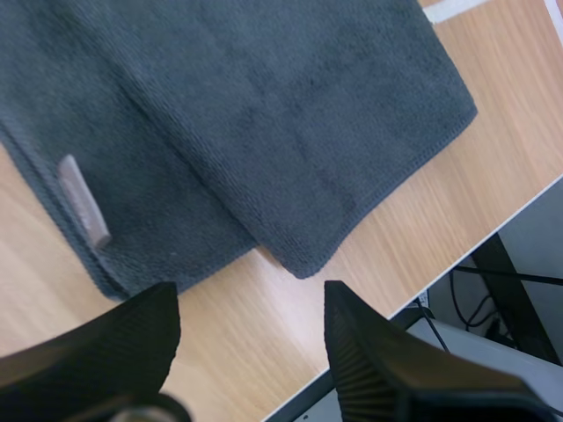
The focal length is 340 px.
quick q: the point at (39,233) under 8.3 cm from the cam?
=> Nope.
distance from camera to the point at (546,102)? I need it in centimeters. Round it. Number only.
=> 25
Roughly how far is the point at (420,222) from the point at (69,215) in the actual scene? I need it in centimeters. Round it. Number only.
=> 19
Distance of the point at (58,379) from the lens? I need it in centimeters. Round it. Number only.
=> 6
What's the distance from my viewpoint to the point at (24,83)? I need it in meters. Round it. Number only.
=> 0.14
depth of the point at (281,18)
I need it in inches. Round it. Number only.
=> 7
